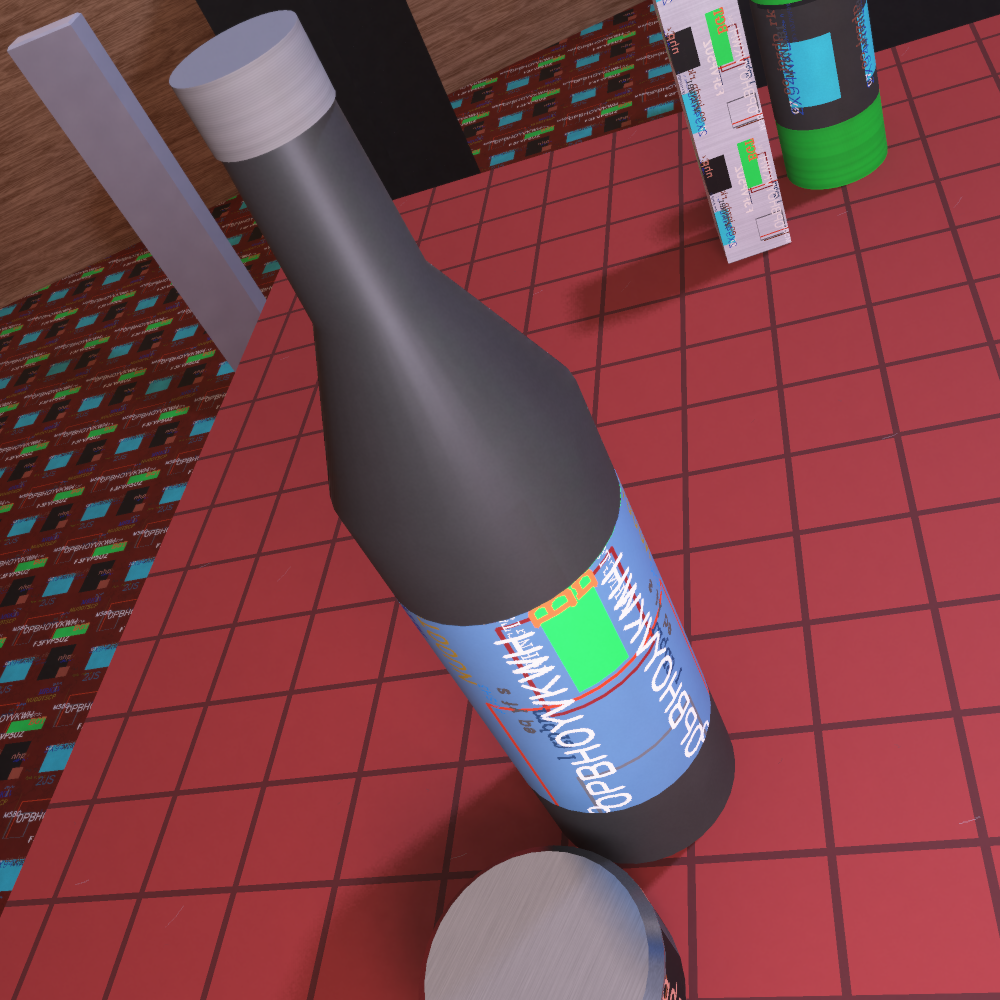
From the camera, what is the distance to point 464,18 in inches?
120.99

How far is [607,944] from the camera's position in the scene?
337mm

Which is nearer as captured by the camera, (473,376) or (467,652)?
(473,376)

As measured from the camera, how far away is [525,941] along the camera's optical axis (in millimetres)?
348

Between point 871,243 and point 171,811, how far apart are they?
467 mm

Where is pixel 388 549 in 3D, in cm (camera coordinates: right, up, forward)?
(-2.9, -1.3, 27.7)

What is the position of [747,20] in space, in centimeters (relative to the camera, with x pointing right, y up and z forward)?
(43.0, 83.3, 183.7)

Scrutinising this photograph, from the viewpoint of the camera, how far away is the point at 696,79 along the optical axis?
1.783ft

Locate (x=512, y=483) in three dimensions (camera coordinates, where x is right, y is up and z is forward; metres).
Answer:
(0.003, 0.004, 0.265)

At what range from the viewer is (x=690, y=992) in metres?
0.352

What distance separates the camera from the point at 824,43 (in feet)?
1.877

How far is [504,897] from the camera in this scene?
361 mm

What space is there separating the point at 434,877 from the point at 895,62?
0.599 meters

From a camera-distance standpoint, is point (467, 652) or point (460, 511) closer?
point (460, 511)

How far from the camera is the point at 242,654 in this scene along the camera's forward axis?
54.7 cm

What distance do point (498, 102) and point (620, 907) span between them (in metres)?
2.970

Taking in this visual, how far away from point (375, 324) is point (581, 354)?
37.6cm

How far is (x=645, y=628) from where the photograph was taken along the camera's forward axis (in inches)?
12.64

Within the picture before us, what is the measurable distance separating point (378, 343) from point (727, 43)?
36.9 centimetres

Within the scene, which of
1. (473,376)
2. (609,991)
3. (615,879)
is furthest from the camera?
(615,879)

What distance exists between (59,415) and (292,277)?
8.890ft

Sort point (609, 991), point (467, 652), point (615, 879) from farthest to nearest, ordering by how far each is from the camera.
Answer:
point (615, 879), point (609, 991), point (467, 652)

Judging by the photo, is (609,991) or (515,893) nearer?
(609,991)
